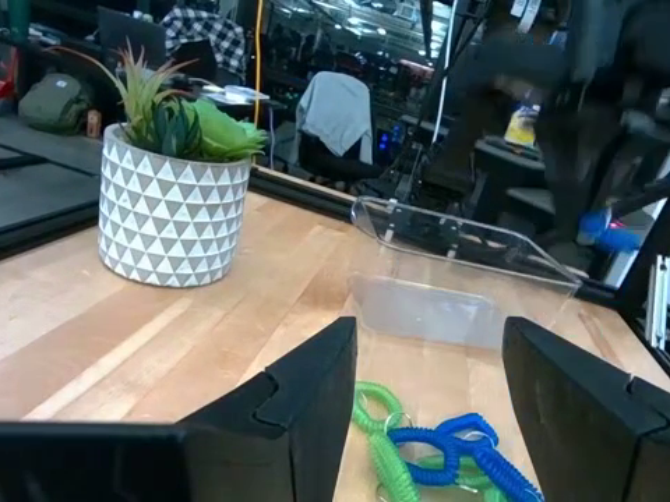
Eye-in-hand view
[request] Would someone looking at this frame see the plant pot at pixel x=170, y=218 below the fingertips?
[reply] No
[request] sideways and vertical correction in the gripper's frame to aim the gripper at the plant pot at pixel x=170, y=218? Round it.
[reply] Left: 20 cm, then down: 5 cm
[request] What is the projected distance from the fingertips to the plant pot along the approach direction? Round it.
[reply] Roughly 29 cm
